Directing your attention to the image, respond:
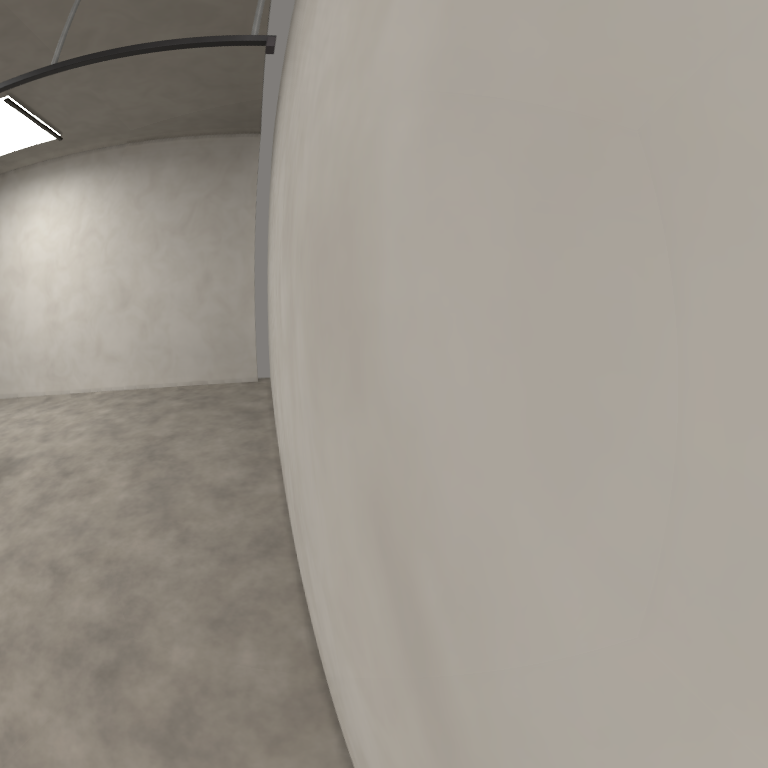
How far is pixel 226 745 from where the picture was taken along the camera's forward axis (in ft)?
2.298

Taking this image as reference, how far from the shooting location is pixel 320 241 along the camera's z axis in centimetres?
37.6

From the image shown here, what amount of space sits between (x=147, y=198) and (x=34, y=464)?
11.768 feet

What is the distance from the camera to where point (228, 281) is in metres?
4.536

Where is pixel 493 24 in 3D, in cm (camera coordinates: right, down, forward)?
(3.3, -10.9, 7.3)

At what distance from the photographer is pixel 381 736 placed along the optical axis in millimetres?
280

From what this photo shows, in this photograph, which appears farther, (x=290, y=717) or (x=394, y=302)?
(x=290, y=717)

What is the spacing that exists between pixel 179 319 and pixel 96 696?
455.2 cm

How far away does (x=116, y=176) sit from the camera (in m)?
3.609

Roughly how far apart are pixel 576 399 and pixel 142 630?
1762 millimetres

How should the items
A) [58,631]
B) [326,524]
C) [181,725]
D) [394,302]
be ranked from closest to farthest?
1. [394,302]
2. [326,524]
3. [181,725]
4. [58,631]

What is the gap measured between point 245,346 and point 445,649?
16.730 ft

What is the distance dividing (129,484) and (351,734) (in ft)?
7.709

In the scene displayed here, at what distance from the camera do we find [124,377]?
434.8cm

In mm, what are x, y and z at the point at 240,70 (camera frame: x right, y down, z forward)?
(-1357, -2964, 2484)

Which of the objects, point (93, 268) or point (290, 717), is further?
point (93, 268)

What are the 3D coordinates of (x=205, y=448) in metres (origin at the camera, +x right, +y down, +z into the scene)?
(-1.485, 0.537, 2.849)

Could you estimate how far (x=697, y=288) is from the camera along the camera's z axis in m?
0.043

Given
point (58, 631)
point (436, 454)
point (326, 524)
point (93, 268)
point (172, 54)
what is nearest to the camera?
point (436, 454)

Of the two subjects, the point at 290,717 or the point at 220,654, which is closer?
the point at 290,717

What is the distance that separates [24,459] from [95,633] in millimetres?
2369

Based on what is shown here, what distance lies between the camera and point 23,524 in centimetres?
145.8

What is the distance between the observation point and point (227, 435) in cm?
314.1
